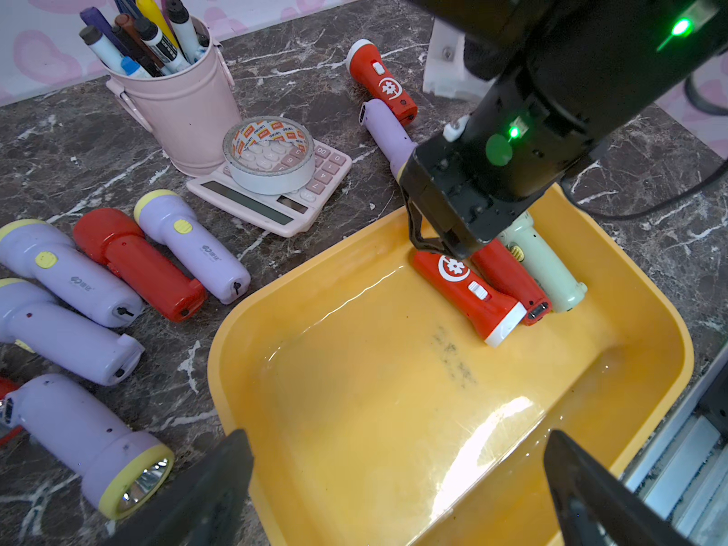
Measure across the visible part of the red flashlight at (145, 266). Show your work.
Physical size ≈ 12.7 cm
Edges: (83, 215), (197, 310)
Apparent size = √((197 − 83)² + (310 − 215)²) = 148 px
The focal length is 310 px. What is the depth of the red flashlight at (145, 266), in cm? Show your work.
Distance from the camera = focal length × physical size ÷ apparent size = 310 × 12.7 ÷ 148 = 26.6 cm
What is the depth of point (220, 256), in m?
0.28
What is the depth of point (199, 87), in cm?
27.8
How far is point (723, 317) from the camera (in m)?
0.36
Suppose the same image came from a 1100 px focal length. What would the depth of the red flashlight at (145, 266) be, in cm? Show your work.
Distance from the camera = focal length × physical size ÷ apparent size = 1100 × 12.7 ÷ 148 = 94.4 cm
